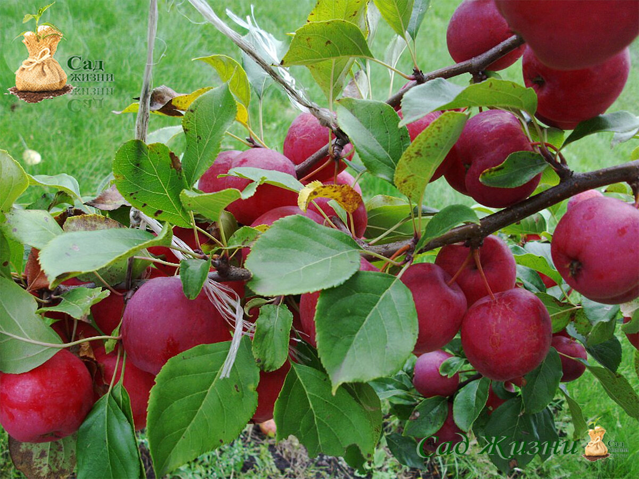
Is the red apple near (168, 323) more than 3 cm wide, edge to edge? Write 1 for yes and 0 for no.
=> 1
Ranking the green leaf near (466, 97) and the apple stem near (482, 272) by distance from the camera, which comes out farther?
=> apple stem
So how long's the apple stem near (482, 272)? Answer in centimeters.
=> 3.3
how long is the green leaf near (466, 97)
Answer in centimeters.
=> 6.9
